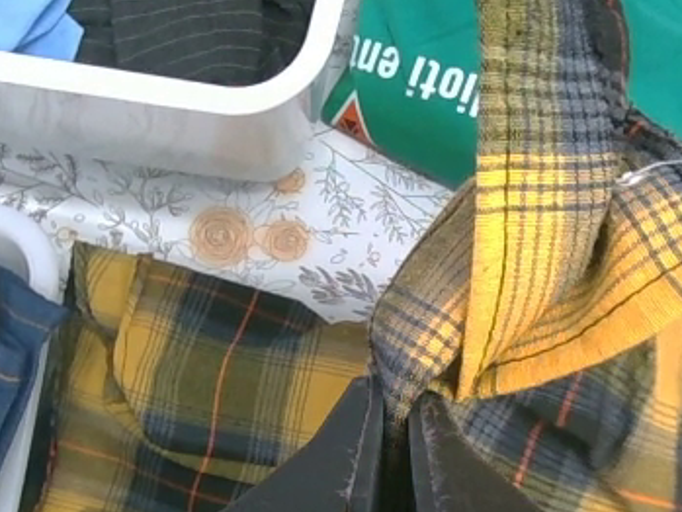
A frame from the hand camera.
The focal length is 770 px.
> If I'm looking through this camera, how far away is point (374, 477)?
10.5 centimeters
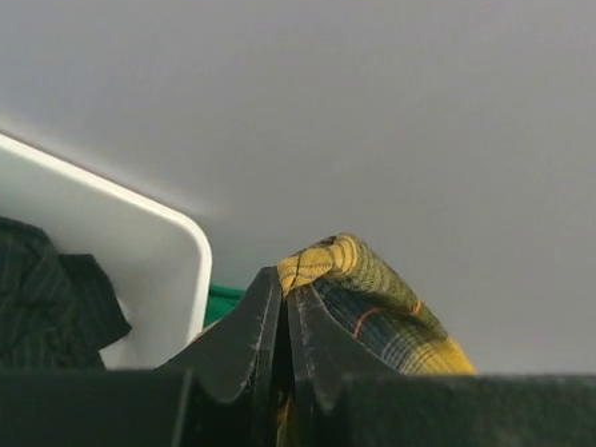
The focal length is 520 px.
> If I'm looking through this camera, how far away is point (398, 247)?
49.7 centimeters
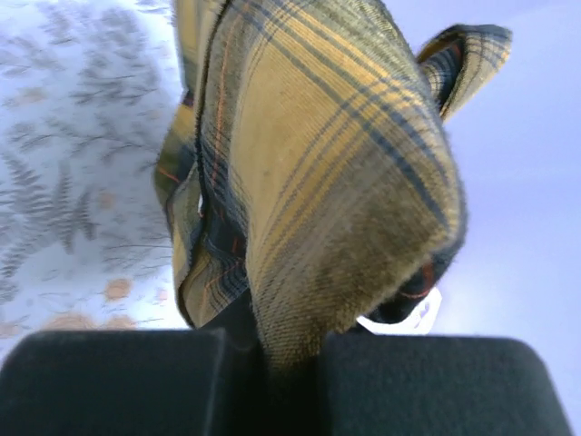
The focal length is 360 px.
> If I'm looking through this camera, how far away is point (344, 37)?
8.8 centimeters
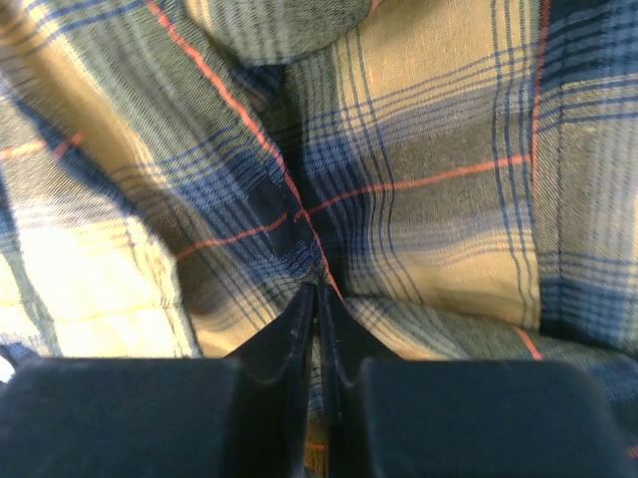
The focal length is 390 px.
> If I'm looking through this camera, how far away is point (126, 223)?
11.1 centimeters
